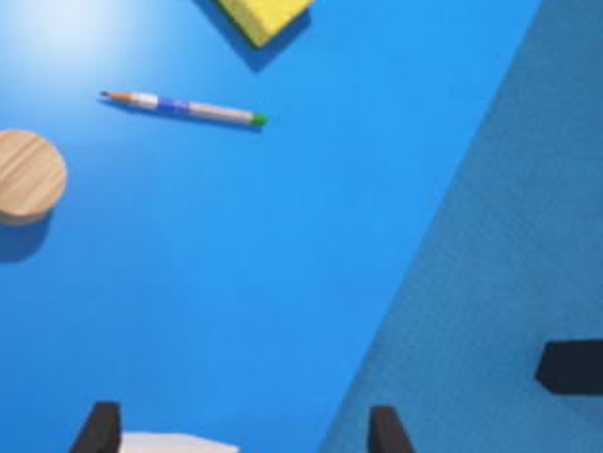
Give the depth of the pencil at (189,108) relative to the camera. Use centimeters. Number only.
36.5
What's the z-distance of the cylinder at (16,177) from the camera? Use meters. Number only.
0.289
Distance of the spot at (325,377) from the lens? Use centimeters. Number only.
38.4
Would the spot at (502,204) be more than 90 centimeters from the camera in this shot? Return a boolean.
true
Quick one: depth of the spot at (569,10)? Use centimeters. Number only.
192.3
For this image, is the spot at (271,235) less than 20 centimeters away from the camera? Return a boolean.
false
